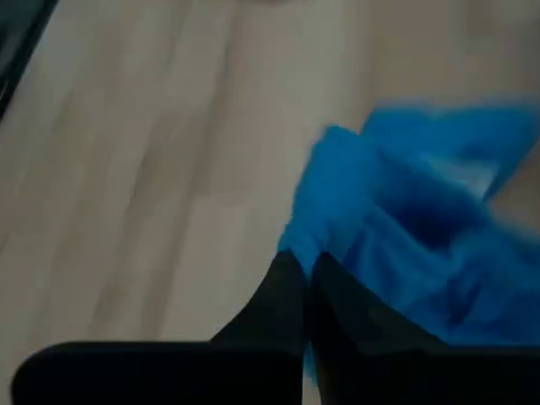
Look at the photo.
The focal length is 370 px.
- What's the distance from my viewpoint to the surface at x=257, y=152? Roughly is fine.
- 28 centimeters
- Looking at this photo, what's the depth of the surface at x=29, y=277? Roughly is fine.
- 26 centimeters
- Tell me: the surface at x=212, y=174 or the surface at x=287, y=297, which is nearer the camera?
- The surface at x=287, y=297
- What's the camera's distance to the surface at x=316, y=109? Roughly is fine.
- 29 centimeters
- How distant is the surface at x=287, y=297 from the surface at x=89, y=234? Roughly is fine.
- 24 centimeters
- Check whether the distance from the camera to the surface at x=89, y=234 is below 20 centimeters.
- No
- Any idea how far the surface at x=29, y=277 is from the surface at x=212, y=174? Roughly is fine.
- 15 centimeters
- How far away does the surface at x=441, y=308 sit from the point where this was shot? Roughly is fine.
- 19 centimeters
